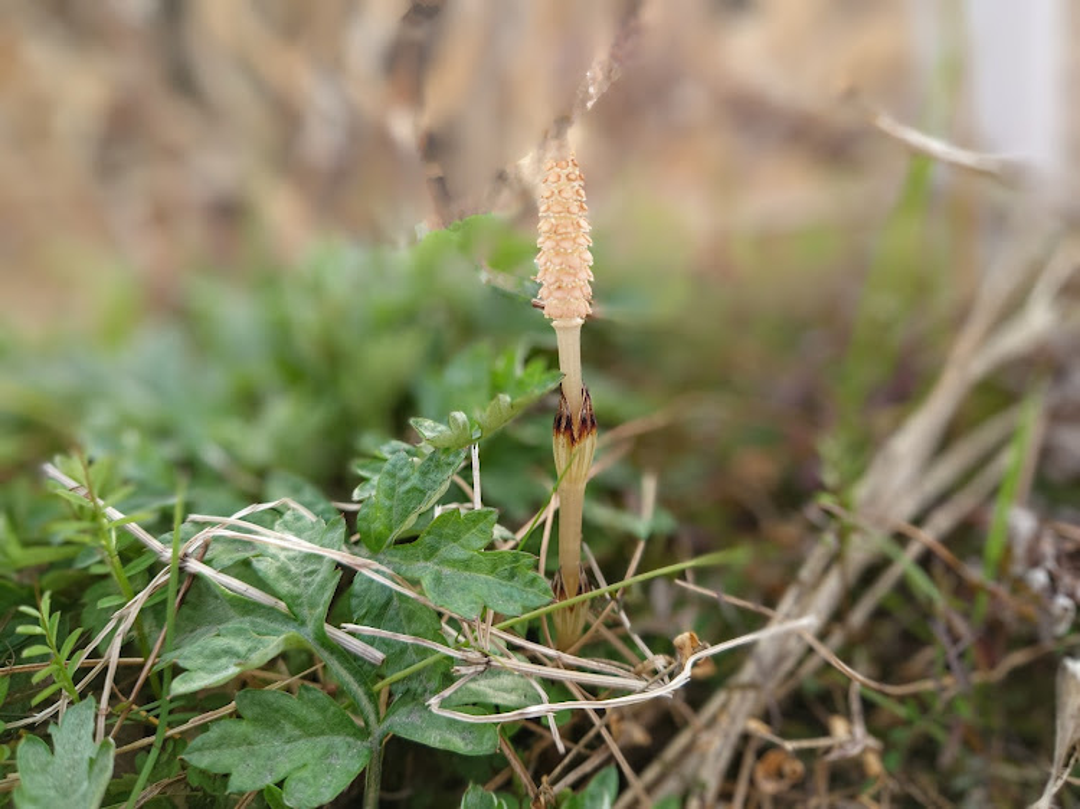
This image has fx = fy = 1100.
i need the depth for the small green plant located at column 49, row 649 0.185 m
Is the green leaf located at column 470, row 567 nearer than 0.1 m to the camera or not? Nope
